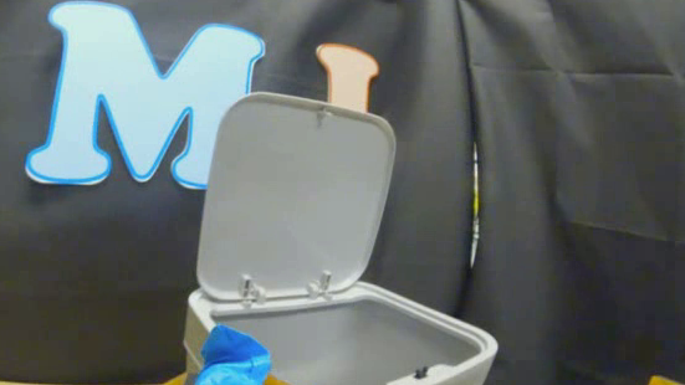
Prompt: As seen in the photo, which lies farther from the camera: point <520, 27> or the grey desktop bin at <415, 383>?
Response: point <520, 27>

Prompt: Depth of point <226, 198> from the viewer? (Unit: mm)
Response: 329

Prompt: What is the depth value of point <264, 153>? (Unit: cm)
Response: 34.1

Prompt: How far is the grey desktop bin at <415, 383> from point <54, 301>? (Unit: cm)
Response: 55.7

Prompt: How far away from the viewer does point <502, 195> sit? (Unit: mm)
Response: 1073

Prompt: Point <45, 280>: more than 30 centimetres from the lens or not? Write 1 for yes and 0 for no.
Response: 1

